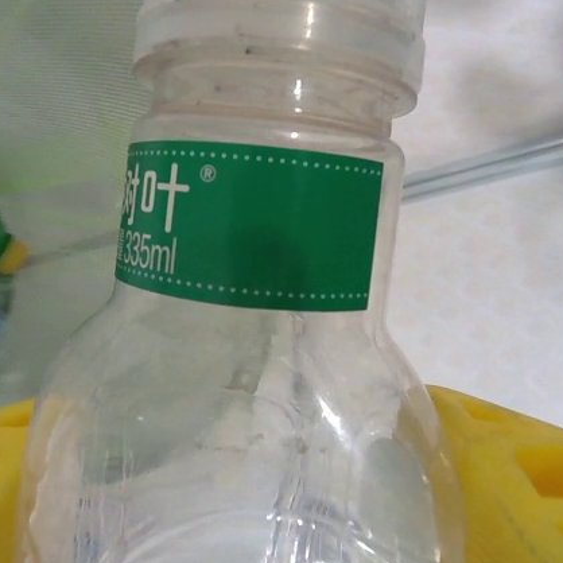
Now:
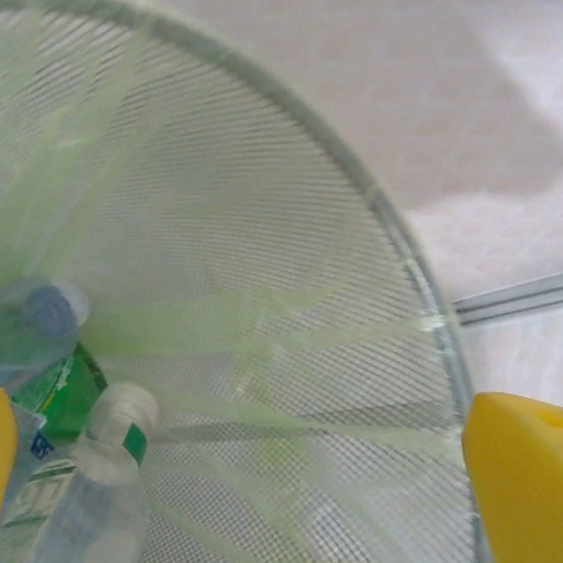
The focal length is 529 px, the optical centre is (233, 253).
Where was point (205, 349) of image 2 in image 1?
[92, 175]
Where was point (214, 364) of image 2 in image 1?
[99, 186]
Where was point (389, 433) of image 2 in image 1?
hidden
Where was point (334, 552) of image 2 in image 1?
hidden
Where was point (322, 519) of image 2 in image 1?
hidden
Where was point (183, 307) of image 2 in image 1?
[75, 140]
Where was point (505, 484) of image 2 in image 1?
on the gripper
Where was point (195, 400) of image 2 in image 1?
[82, 219]
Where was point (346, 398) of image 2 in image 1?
hidden
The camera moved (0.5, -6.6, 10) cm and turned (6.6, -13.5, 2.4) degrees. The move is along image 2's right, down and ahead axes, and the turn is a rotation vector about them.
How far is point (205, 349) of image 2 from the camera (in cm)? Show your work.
Match in image 1: (92, 175)
Lens distortion: small
Without the rotation = (92, 175) rotated by (-6.6, 13.5, -2.4) degrees = (219, 241)
Parallax in y = 241 - 349 = -108 px
Pixels from centre = 241 - 253 = -12 px
Depth = (focal length * move down - pixels from centre * move ahead) / parallax = (529 * (-6.6) - (-12) * 10) / (-108) = (-3491.4 - (-120)) / (-108) = -3371.4 / (-108) = 31.2 cm
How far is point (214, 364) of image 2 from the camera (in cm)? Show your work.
Match in image 1: (99, 186)
Lens distortion: small
Without the rotation = (99, 186) rotated by (-6.6, 13.5, -2.4) degrees = (226, 252)
Parallax in y = 252 - 364 = -112 px
Pixels from centre = 252 - 253 = -1 px
Depth = (focal length * move down - pixels from centre * move ahead) / parallax = (529 * (-6.6) - (-1) * 10) / (-112) = (-3491.4 - (-10)) / (-112) = -3481.4 / (-112) = 31.1 cm
